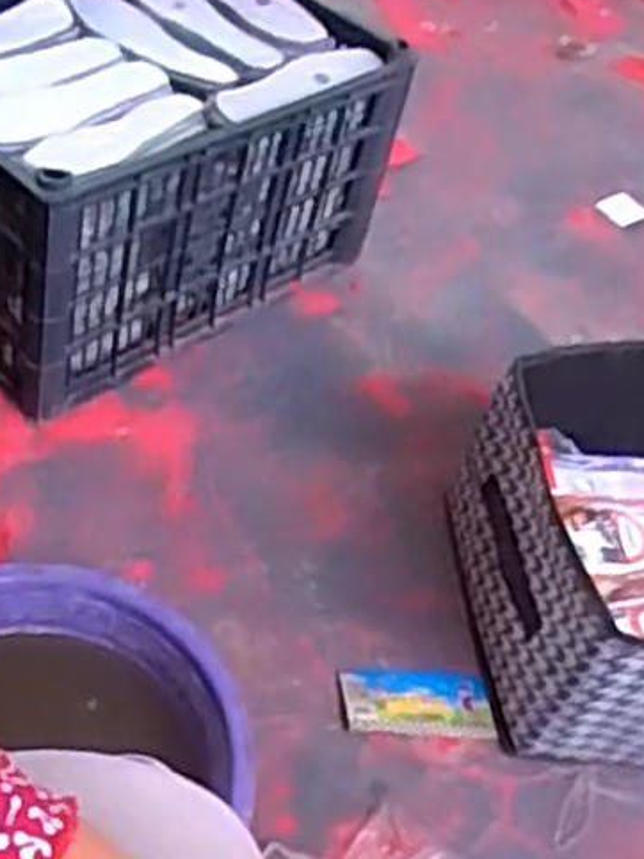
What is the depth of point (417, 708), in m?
0.932
